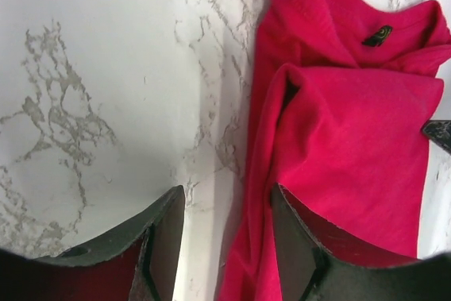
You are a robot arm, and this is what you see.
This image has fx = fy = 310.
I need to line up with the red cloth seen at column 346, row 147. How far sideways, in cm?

7.2 to the right

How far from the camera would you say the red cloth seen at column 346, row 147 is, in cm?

18.7

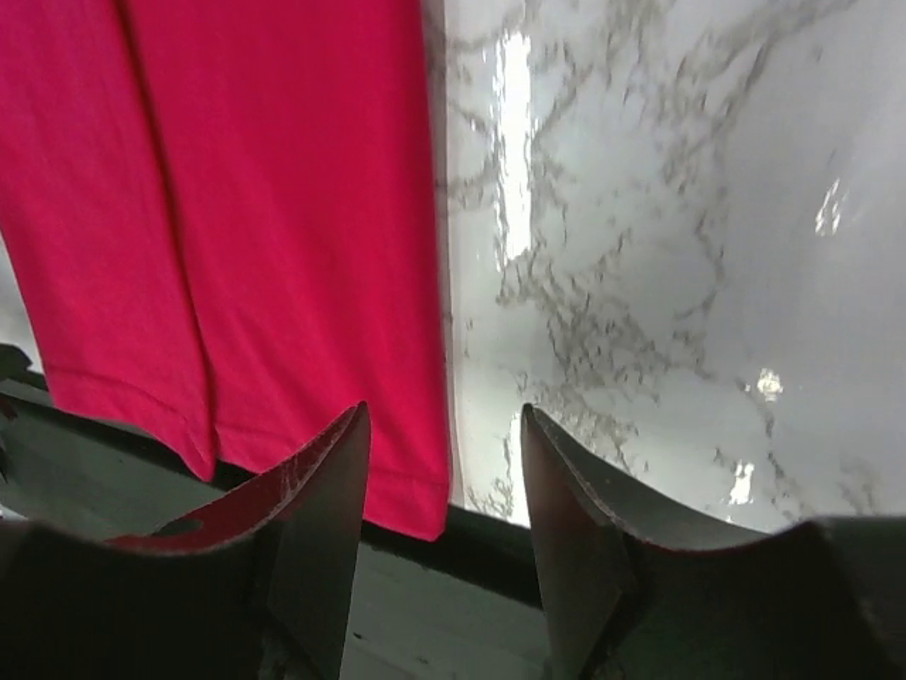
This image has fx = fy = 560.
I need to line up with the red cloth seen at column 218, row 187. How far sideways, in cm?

7.2 to the left

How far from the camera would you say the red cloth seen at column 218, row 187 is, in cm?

17.6

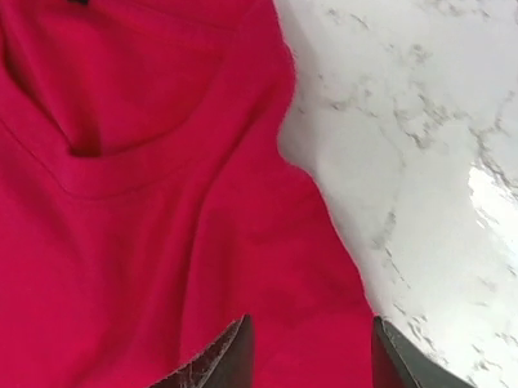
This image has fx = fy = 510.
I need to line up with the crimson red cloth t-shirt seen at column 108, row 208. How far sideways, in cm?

8.5 to the left

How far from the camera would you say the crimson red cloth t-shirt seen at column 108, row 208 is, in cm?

21.1

